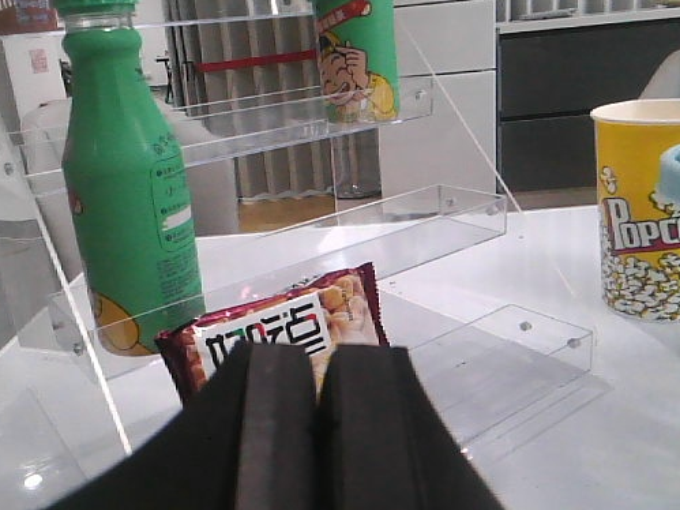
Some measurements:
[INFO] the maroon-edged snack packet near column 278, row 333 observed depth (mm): 377
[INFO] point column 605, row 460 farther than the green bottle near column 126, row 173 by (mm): 74
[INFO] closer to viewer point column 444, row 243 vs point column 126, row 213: point column 126, row 213
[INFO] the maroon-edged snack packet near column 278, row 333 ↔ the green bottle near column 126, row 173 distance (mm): 120
